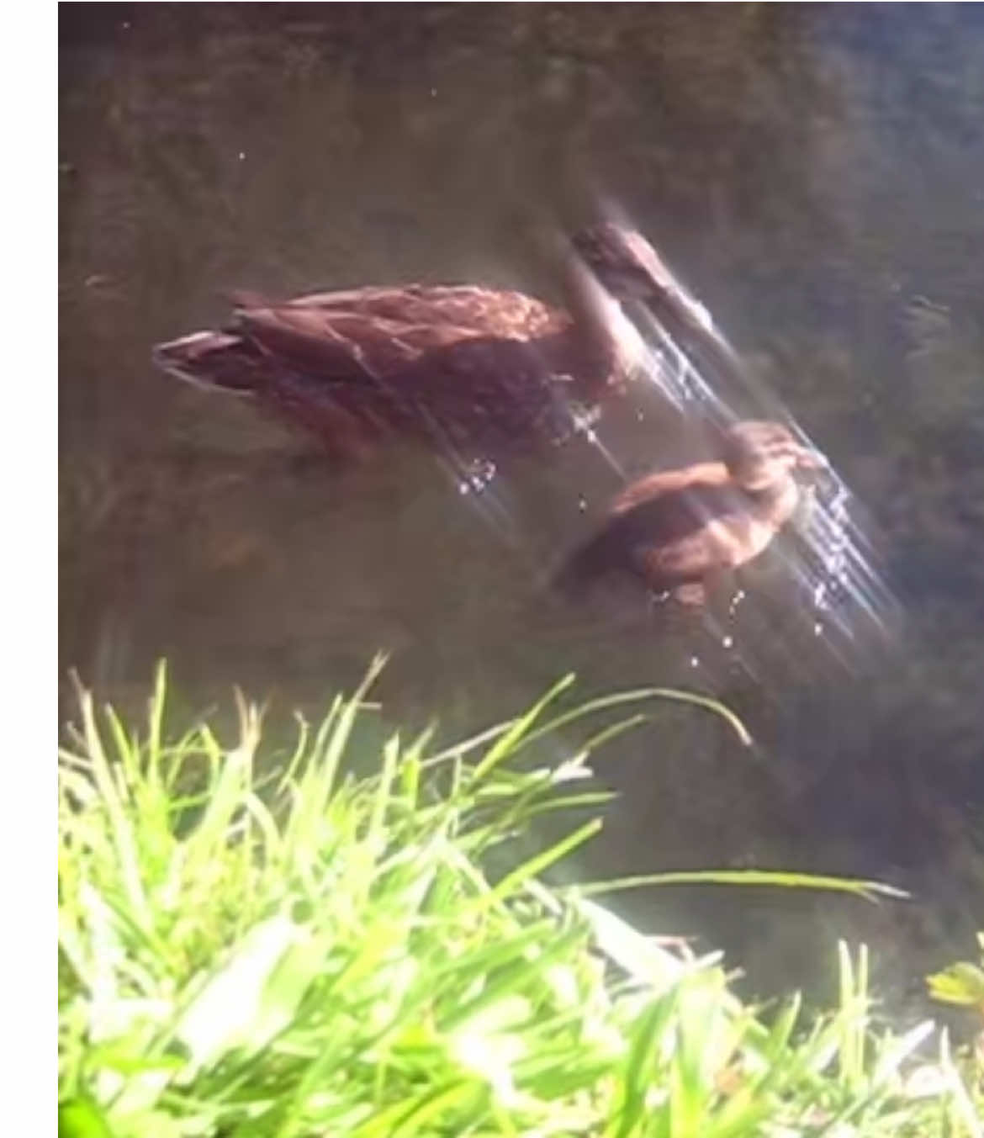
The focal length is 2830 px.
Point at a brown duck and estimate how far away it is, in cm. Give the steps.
Position in the image: (441, 355)
Edge pixels: (171, 373), (677, 309)
Apparent size = √((677 − 171)² + (373 − 309)²) = 510 px
Actual size ≈ 43.0 cm
Depth = focal length × actual size ÷ apparent size = 2830 × 43.0 ÷ 510 = 238.6 cm
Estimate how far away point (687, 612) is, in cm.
236.5
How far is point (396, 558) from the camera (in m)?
2.369
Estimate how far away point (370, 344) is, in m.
2.388
